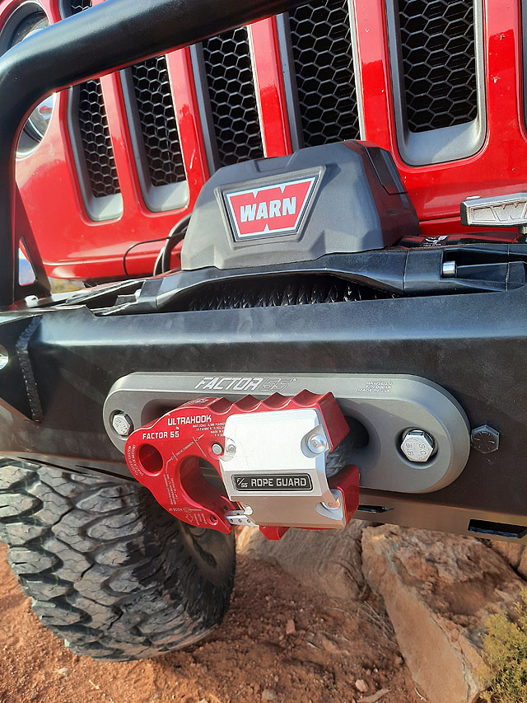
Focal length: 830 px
what length is the red winch hook latch
I need it in cm. Return JSON.
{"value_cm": 19.7}
Tell me the actual length of the black winch cover. I need it in cm. Return JSON.
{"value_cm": 21.2}
Estimate the distance from the camera to the black winch cover. I need it in cm. Return JSON.
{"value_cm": 78.6}
Which of the red winch hook latch and the grille slot at (233, 96) is at the greater distance from the camera? Return JSON.
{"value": "grille slot"}
